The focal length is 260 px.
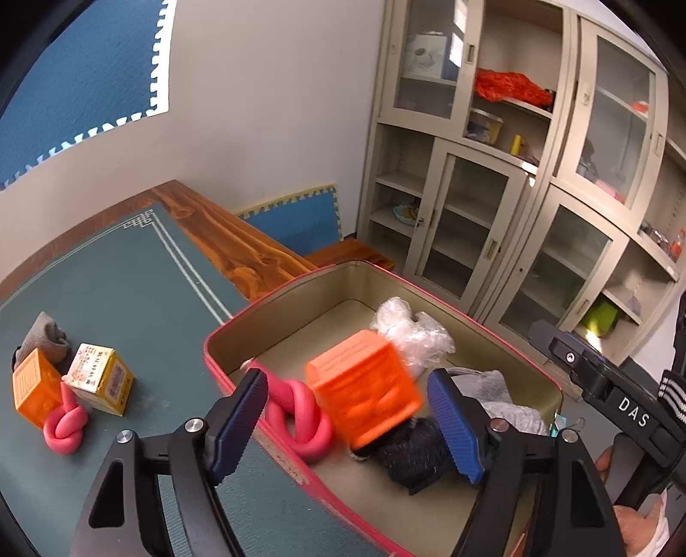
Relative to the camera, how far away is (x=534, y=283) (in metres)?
1.130

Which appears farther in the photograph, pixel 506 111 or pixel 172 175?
pixel 506 111

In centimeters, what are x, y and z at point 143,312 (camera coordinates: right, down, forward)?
(-23.6, 1.2, 24.2)

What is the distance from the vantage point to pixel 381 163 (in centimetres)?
131.1

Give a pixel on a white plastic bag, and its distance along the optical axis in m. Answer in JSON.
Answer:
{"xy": [412, 330], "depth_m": 0.204}

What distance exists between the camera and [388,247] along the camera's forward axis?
165.1 centimetres

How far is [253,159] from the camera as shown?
31.14 inches

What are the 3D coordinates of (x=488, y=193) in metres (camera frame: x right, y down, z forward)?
(0.792, -0.600, 1.226)

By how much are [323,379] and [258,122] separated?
0.913m

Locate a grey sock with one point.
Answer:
(43, 334)

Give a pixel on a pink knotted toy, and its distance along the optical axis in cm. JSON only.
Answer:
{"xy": [300, 411], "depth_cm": 16.7}

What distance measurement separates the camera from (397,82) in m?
0.898

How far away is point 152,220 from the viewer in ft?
1.318

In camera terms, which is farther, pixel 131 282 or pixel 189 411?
pixel 131 282

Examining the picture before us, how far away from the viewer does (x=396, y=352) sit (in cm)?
14.7

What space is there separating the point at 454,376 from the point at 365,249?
81.0cm

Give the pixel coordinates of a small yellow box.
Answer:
(101, 379)

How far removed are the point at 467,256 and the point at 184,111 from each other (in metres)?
1.379

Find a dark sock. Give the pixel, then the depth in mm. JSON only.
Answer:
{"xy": [412, 454], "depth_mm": 137}

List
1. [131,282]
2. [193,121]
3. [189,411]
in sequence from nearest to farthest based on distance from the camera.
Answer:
[189,411] → [131,282] → [193,121]

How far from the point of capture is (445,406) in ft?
0.302

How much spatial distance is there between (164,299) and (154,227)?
0.758 ft

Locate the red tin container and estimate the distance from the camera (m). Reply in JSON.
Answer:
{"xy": [275, 315], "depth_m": 0.216}
